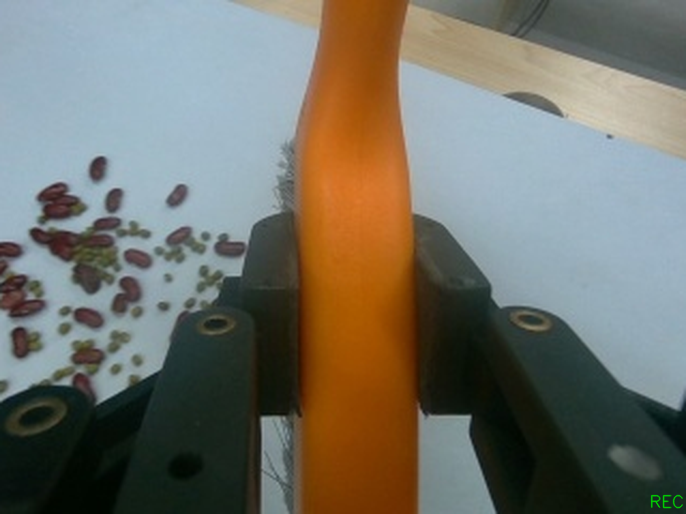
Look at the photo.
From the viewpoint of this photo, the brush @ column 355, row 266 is 7 centimeters away.
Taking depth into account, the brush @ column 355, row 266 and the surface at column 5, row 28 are 40 centimeters apart.
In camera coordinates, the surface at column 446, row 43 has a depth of 37 centimeters.
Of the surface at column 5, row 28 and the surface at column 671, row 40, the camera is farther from the surface at column 671, row 40.
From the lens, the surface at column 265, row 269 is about 8 centimeters away.
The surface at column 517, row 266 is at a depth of 25 centimeters.
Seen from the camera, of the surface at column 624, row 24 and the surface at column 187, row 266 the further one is the surface at column 624, row 24.
